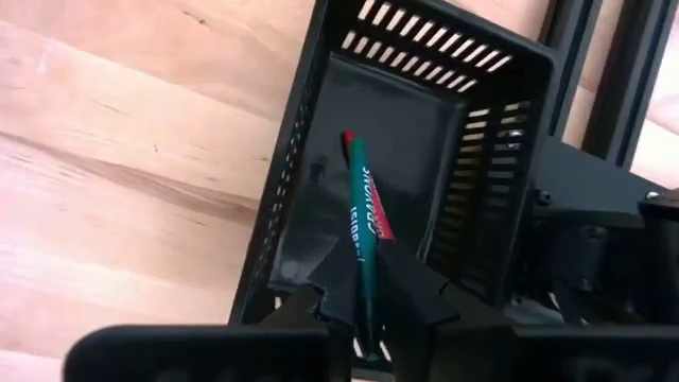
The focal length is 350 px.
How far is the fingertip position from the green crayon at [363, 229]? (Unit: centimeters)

0.8 centimeters.

